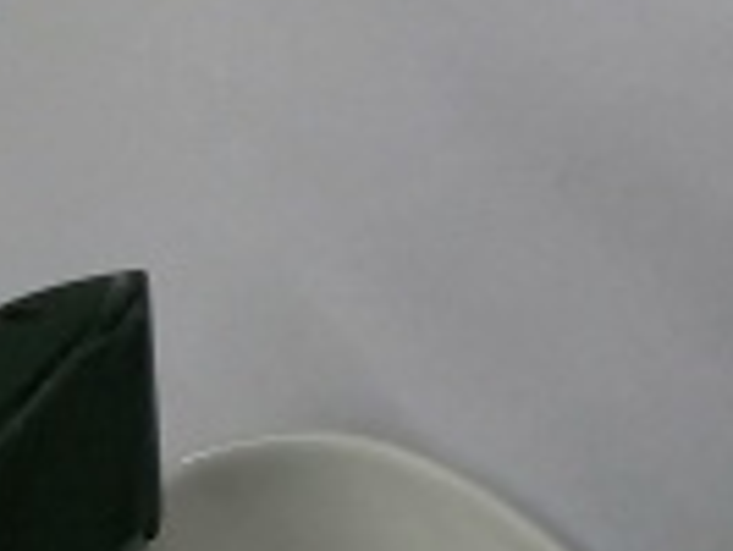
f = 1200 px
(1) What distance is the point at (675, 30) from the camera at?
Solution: About 6.1 in.
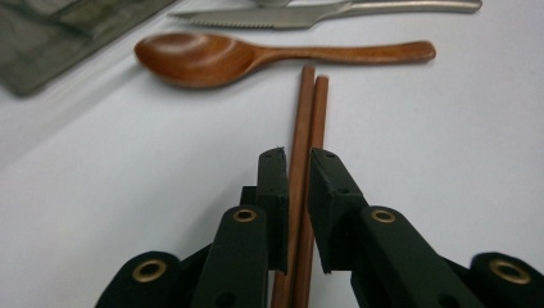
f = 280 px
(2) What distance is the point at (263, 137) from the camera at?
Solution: About 5.9 in.
